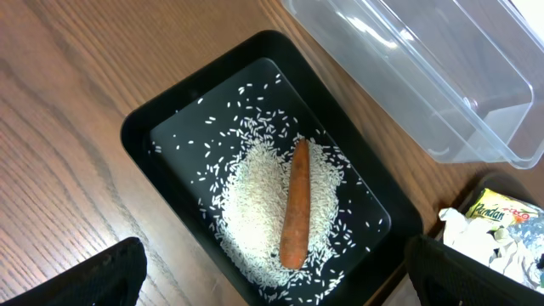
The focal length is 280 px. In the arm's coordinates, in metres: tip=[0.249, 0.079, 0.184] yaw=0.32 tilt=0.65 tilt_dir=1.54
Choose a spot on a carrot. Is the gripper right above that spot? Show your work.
Carrot: pixel (295, 233)
Going straight down, the gripper lands at: (224, 213)
Gap right in the image ≈ 0.065 m
Gap up in the image ≈ -0.017 m
Image right, in the arm's axes = (cos(yaw), sin(yaw)) = (cos(0.32), sin(0.32)) = (0.949, 0.315)
Image up, in the arm's axes = (-sin(yaw), cos(yaw)) = (-0.315, 0.949)
Move = gap right * image right + gap up * image up = 0.065 * (0.949, 0.315) + (-0.017) * (-0.315, 0.949) = (0.067, 0.004) m
Target = tip + move = (0.249, 0.079) + (0.067, 0.004) = (0.316, 0.083) m
Length of the move = sqrt(0.067^2 + 0.004^2) = 0.067 m
Lined up (within 0.02 m)? 0.067 >= 0.02, so no
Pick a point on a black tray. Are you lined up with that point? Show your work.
Black tray: pixel (267, 56)
Going straight down, the gripper lands at: (224, 213)
Gap right in the image ≈ 0.038 m
Gap up in the image ≈ 0.170 m
Image right, in the arm's axes = (cos(yaw), sin(yaw)) = (cos(0.32), sin(0.32)) = (0.949, 0.315)
Image up, in the arm's axes = (-sin(yaw), cos(yaw)) = (-0.315, 0.949)
Move = gap right * image right + gap up * image up = 0.038 * (0.949, 0.315) + 0.170 * (-0.315, 0.949) = (-0.017, 0.173) m
Target = tip + move = (0.249, 0.079) + (-0.017, 0.173) = (0.232, 0.252) m
Length of the move = sqrt((-0.017)^2 + 0.173^2) = 0.174 m
Lined up (within 0.02 m)? 0.174 >= 0.02, so no
